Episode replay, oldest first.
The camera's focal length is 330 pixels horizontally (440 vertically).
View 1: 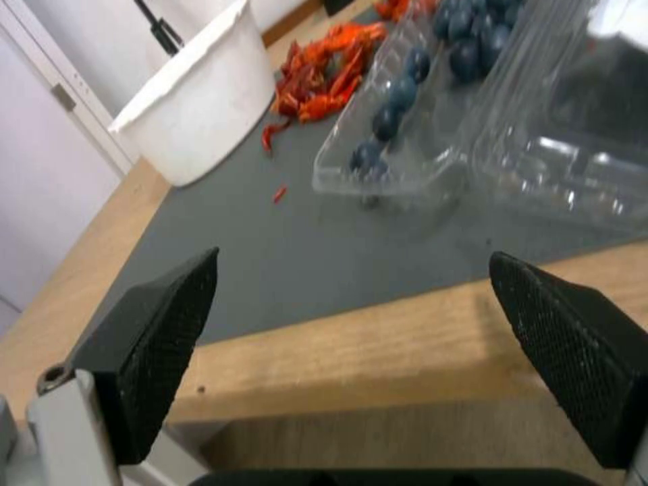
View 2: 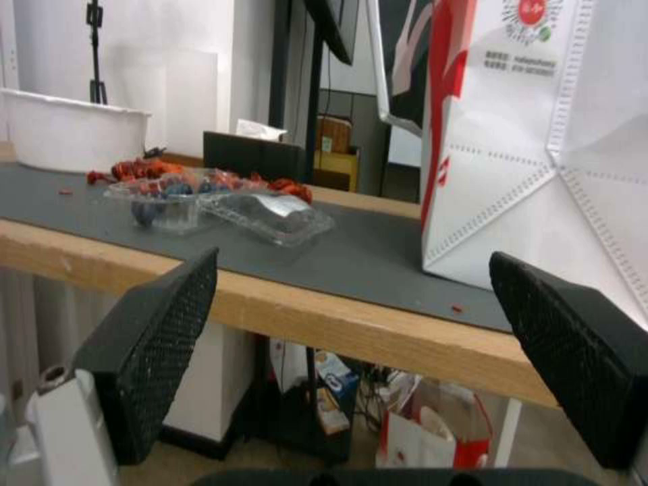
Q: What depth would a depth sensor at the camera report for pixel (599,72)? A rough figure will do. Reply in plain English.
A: Pixel (599,72) appears at a camera distance of 27 cm.
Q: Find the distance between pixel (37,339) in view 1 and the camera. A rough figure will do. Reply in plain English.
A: The distance from the camera to pixel (37,339) in view 1 is 41 cm.
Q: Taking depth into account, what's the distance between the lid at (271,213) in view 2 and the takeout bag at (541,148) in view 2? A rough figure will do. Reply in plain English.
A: The straight-line distance between the lid at (271,213) in view 2 and the takeout bag at (541,148) in view 2 is 27 cm.
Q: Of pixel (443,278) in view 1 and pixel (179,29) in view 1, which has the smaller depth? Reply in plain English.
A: Between pixel (179,29) in view 1 and pixel (443,278) in view 1, the nearer to the camera turns out to be pixel (443,278) in view 1.
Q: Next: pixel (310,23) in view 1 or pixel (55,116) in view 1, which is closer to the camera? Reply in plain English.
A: Comparing how far pixel (310,23) in view 1 and pixel (55,116) in view 1 are from the camera, the nearer is pixel (310,23) in view 1.
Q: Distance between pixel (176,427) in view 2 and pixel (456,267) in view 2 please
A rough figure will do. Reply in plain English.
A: The segment joining pixel (176,427) in view 2 and pixel (456,267) in view 2 has a length of 115 cm.
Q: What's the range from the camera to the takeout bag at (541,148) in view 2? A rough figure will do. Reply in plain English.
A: The camera sees the takeout bag at (541,148) in view 2 at a depth of 29 cm.
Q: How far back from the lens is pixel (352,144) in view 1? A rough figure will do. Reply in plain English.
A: The scene depth at pixel (352,144) in view 1 is 23 cm.
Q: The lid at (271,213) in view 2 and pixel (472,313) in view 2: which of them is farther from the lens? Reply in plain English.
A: In terms of distance to the camera, between the lid at (271,213) in view 2 and pixel (472,313) in view 2 the larger belongs to the lid at (271,213) in view 2.
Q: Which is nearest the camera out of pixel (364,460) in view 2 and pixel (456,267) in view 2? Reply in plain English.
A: Weighing pixel (364,460) in view 2 against pixel (456,267) in view 2 for camera distance, the nearer is pixel (456,267) in view 2.
